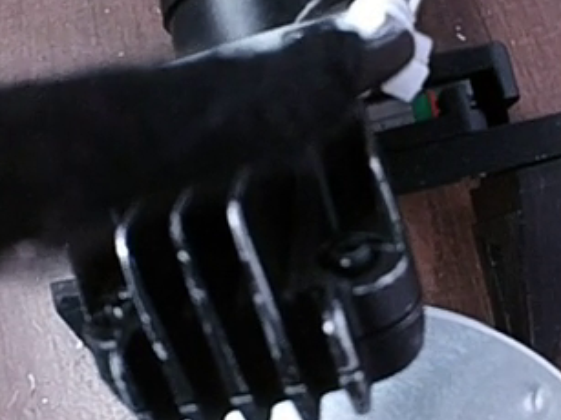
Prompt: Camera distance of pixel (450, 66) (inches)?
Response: 4.8 in

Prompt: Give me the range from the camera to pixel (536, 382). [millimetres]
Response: 89 mm

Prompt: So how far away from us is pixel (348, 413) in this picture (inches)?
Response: 3.6 in

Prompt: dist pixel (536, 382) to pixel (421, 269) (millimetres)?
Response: 100 mm

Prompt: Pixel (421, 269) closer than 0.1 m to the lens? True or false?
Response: false

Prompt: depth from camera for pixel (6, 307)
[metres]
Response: 0.213 m

